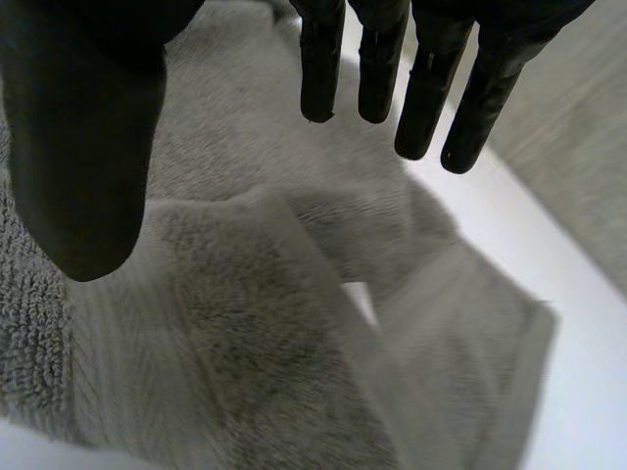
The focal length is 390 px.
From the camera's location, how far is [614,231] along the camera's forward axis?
48.2 cm

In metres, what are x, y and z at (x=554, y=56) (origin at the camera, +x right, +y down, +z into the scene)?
(0.332, -0.239, 0.519)

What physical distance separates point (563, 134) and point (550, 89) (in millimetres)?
66

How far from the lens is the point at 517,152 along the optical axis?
22.12 inches

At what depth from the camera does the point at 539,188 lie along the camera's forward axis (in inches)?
21.39

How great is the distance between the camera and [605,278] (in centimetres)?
49.0

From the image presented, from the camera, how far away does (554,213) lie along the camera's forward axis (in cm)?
53.0

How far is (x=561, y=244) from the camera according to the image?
49.1 centimetres

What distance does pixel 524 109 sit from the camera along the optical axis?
0.551 m

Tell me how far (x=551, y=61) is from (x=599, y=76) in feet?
0.211

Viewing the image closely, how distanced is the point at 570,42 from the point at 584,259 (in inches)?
11.30

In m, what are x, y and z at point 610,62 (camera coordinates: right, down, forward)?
(0.373, -0.211, 0.475)

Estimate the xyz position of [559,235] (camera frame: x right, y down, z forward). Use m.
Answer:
(0.331, 0.005, 0.507)

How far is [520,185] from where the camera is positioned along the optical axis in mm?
552

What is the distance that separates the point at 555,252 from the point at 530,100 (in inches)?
8.91

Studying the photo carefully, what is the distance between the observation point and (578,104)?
1.648 ft
